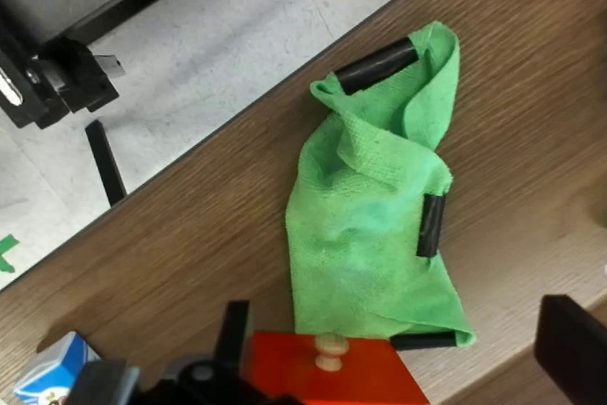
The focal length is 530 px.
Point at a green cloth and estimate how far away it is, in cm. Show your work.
Pixel: (369, 230)
Edge pixels: (288, 202), (448, 193)
Span in the image = √((448 - 288)² + (202 - 193)²) = 160 px
Real span ≈ 10.4 cm
Depth = focal length × real span / span in the image = 530 × 10.4 / 160 = 34.5 cm
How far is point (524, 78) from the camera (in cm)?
33.9
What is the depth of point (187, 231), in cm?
35.8
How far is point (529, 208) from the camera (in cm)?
37.6
